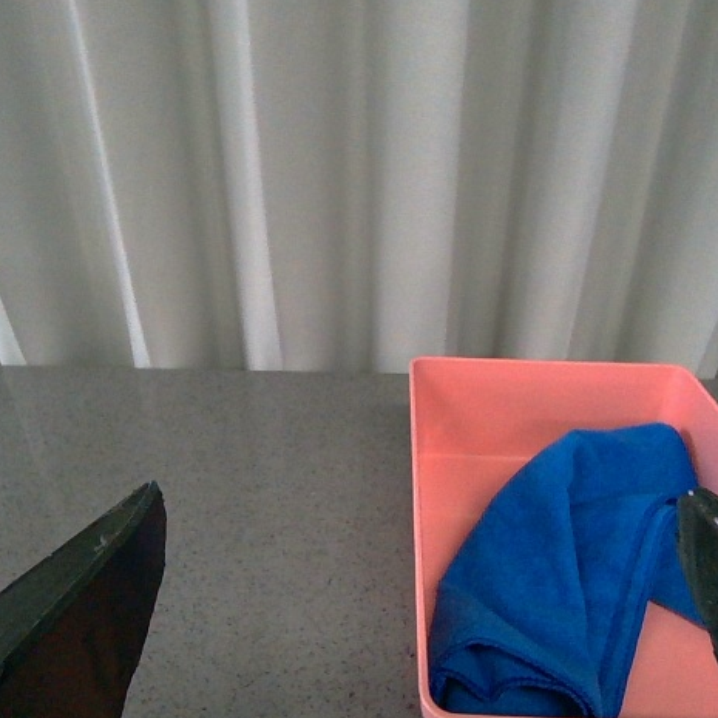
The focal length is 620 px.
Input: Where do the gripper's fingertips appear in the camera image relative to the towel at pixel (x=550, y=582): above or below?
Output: Above.
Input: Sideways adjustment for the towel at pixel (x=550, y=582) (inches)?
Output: Right by 4.7 in.
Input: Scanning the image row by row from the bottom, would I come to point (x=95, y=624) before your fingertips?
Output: Yes.
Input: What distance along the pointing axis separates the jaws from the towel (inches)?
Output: 8.3 in.
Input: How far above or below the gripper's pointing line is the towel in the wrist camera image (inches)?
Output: Down by 10.5 in.
